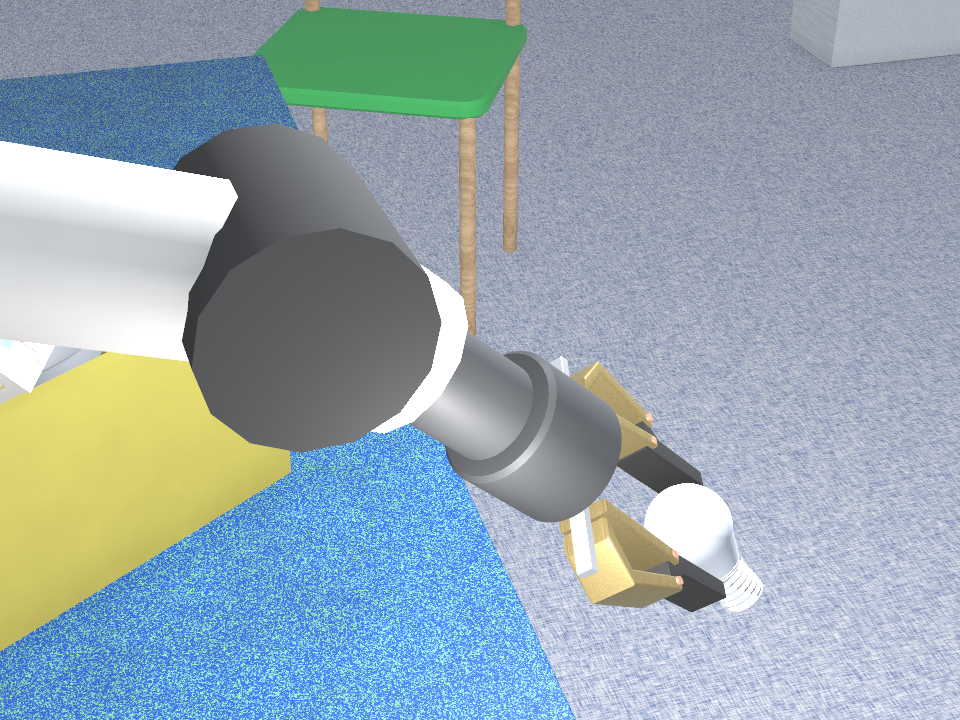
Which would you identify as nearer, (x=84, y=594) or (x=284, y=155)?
(x=284, y=155)

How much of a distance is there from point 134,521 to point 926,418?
1634mm

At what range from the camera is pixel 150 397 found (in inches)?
38.18

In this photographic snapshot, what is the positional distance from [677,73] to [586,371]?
3.040m

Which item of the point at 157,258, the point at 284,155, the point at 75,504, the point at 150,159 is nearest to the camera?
the point at 157,258

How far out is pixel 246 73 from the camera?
186.2cm

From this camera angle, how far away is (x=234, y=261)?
515mm

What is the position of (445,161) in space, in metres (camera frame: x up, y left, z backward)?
(0.445, 0.077, -3.182)

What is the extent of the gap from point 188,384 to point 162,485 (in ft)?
0.251

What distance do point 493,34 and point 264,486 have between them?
1.593 meters

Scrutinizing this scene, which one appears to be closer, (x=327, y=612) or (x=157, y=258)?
(x=157, y=258)

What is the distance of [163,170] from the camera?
55.1 cm

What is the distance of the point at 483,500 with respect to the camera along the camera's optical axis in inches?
83.71

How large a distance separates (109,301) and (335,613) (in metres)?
0.494

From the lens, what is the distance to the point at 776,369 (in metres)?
2.440

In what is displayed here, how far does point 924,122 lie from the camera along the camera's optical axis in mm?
3379

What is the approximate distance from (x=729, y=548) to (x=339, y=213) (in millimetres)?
339

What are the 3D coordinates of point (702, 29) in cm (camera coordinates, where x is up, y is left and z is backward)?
(91.8, -61.8, -394.8)

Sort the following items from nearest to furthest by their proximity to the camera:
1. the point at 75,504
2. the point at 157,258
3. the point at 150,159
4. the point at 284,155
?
the point at 157,258, the point at 284,155, the point at 75,504, the point at 150,159

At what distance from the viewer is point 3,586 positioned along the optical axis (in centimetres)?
92.7

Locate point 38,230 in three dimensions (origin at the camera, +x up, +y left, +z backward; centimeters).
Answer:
(4.6, 15.8, -51.0)

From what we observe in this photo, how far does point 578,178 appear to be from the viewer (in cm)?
310.5
